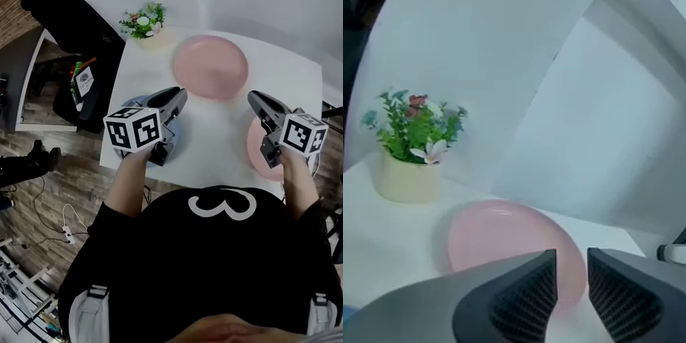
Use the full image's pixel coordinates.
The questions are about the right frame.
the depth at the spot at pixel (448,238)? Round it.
30 centimeters
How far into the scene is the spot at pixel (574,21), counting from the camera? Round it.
29 centimeters
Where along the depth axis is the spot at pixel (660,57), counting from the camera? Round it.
44 centimeters
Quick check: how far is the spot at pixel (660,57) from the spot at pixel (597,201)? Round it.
67 centimeters
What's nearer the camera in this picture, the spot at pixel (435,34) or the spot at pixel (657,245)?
the spot at pixel (435,34)
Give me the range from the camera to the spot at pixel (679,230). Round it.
87 centimeters
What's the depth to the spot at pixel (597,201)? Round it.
72 centimeters
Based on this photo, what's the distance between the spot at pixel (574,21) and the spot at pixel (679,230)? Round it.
140 centimeters
